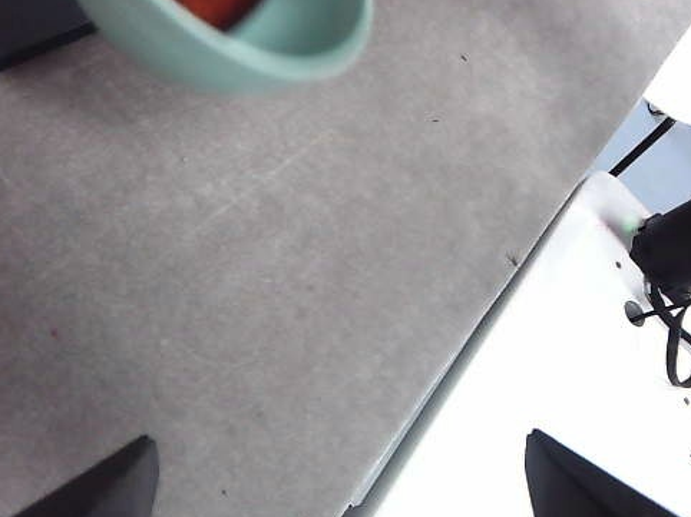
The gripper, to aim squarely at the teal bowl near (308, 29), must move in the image up.
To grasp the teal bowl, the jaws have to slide left.
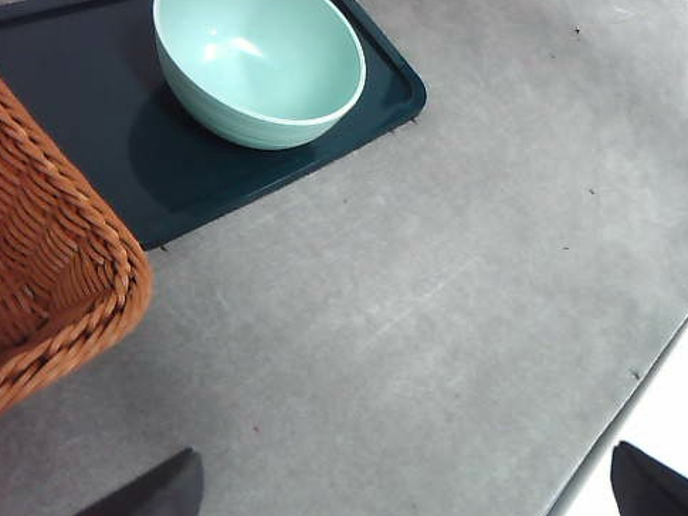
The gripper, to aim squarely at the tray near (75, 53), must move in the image up.
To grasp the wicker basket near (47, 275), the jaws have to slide left.
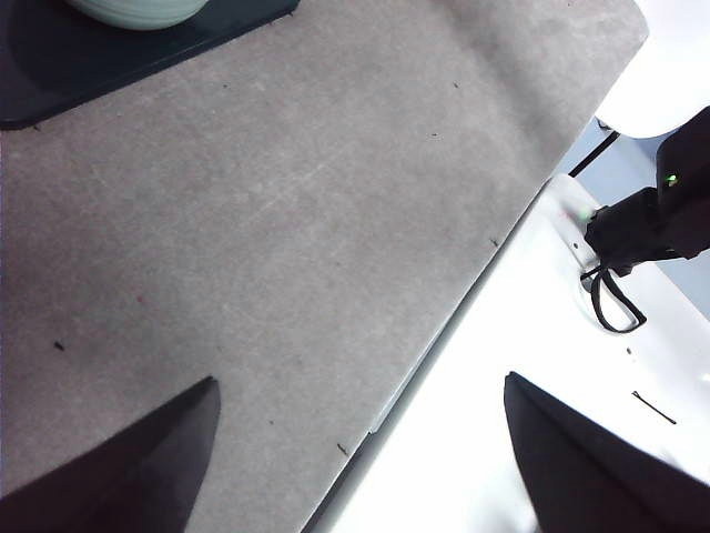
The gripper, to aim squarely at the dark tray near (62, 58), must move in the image up.
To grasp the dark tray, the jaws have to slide left.
